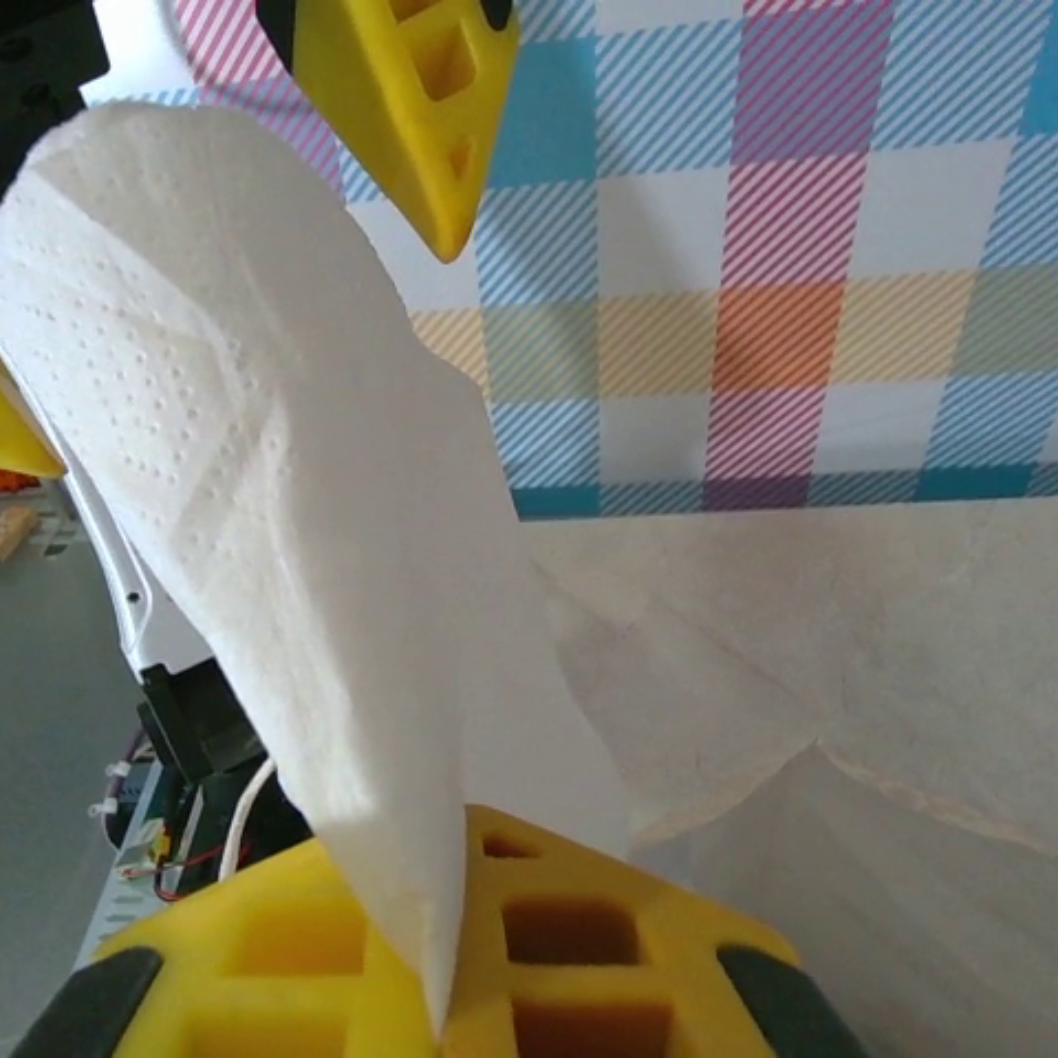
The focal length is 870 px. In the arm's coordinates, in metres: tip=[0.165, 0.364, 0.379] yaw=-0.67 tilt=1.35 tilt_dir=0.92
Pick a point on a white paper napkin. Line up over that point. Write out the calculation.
White paper napkin: at (281, 574)
Where the gripper would land: (437, 858)
Error right in the picture ≈ -0.007 m
Error up in the picture ≈ -0.004 m
Picture right, in the arm's axes = (cos(yaw), sin(yaw)) = (cos(-0.67), sin(-0.67)) = (0.784, -0.621)
Picture up, in the arm's axes = (-sin(yaw), cos(yaw)) = (0.621, 0.784)
Move = error right × picture right + error up × picture up = -0.007 × (0.784, -0.621) + (-0.004) × (0.621, 0.784) = (-0.008, 0.001) m
New position = tip + move = (0.165, 0.364) + (-0.008, 0.001) = (0.157, 0.365) m
Distance to move = √((-0.008)² + 0.001²) = 0.008 m
Lined up to begin with (within 0.02 m)? 0.008 < 0.02, so yes
